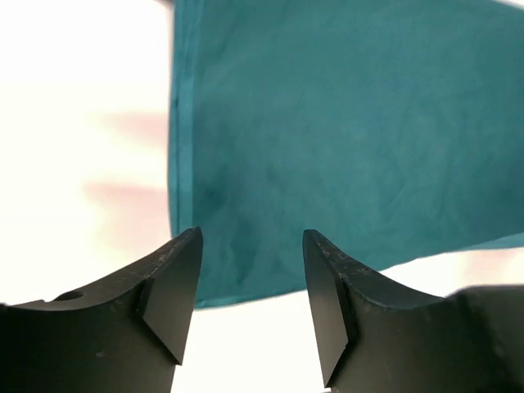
1. Given the gripper's current pointing direction, how far ahead of the fingertips is the cloth at [361, 122], in mm? Roughly is fine. Write numbers in words.
One hundred twenty-two millimetres.
2. Where does the cloth at [361, 122] sit, left or right, with respect to the gripper?
Right.
